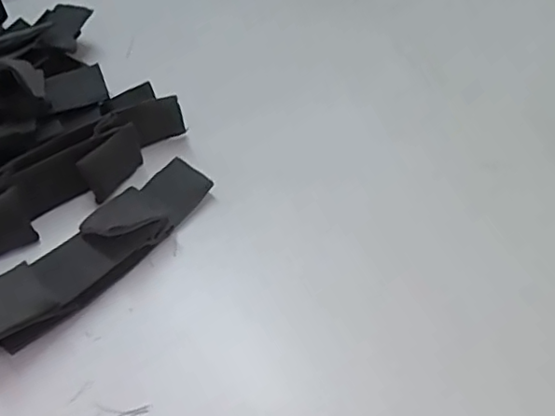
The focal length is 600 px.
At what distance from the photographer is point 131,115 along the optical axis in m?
0.459

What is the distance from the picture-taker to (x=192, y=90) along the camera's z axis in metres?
0.528

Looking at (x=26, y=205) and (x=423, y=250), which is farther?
(x=423, y=250)

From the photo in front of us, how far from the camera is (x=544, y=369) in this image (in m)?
0.454

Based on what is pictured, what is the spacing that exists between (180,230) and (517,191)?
11.64 inches

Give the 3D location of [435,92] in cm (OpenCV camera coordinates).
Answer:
(14.1, -10.3, 54.9)

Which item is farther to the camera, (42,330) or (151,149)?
(151,149)

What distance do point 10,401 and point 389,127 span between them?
36.3 centimetres

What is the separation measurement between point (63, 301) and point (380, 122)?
30.1cm

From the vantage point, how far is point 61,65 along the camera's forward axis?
1.660 feet

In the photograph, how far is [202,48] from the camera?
0.547m

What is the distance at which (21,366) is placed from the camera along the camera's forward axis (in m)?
0.385

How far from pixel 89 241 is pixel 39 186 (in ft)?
0.189

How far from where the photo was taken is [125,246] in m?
0.408

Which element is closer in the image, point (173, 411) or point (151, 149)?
point (173, 411)

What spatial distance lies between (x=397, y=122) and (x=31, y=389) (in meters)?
0.358

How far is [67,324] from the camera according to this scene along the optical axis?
398 millimetres

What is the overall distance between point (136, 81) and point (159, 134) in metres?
0.057

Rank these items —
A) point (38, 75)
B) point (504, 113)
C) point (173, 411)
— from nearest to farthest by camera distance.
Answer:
point (173, 411)
point (38, 75)
point (504, 113)

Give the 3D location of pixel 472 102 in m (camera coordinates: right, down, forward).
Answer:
(0.177, -0.096, 0.556)

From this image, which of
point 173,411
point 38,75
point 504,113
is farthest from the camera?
point 504,113

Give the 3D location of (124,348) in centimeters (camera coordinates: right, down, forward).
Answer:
(-10.0, 9.2, 39.0)

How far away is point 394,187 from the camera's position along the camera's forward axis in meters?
0.516
